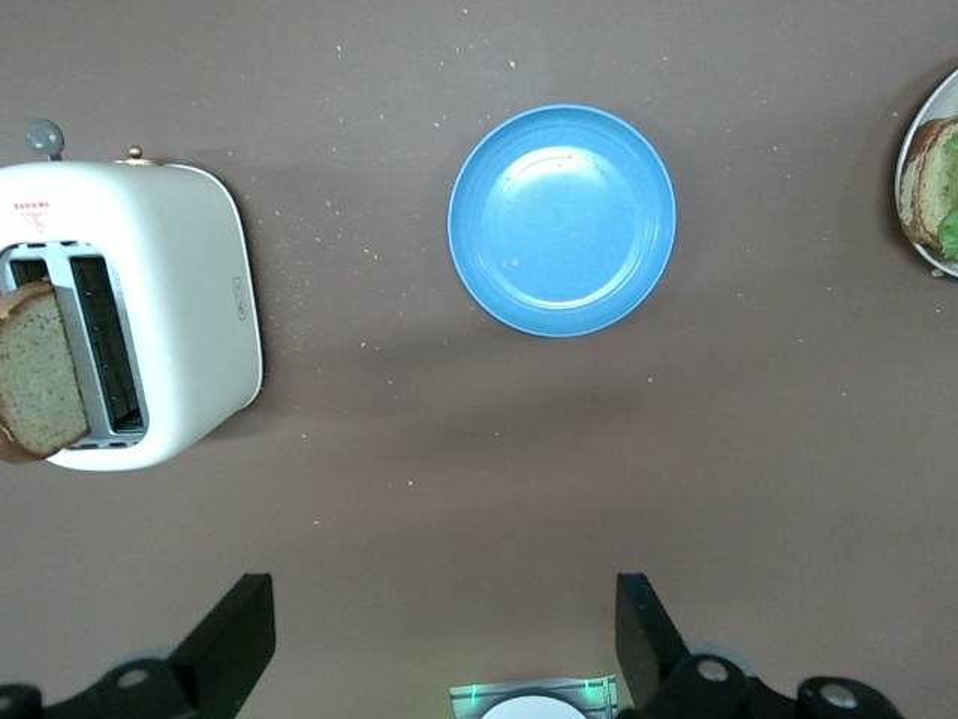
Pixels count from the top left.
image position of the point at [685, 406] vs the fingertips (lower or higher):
higher
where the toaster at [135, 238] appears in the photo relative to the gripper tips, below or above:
above
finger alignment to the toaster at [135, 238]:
left by 22.5cm / up by 12.8cm
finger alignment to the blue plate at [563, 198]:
right by 8.0cm / up by 18.0cm
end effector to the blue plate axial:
36.9cm
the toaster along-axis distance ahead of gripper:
23.5cm
